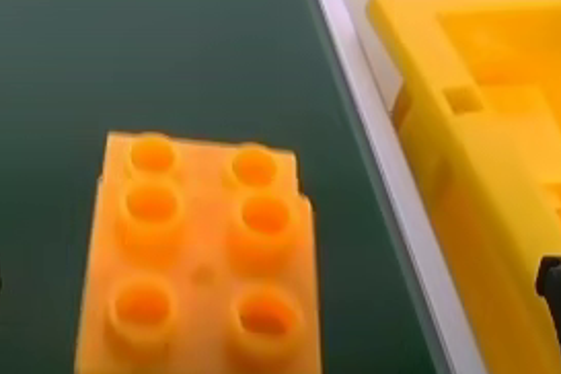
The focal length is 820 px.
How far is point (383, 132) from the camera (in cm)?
15.3
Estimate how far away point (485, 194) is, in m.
0.139
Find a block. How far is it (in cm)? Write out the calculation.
Pixel: (198, 338)
Edge pixels: (80, 343), (320, 356)
Size in pixels = sqrt((320 - 80)**2 + (356 - 343)**2) = 240 px
Actual size ~ 2.9 cm
Depth = focal length * actual size / size in pixels = 820 * 2.9 / 240 = 9.9 cm
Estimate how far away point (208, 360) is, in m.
0.098
